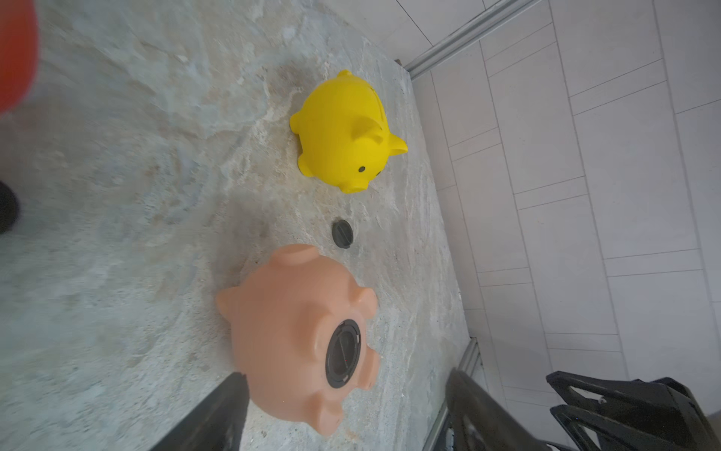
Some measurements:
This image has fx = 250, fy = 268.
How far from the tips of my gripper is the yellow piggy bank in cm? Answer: ~21.2 centimeters
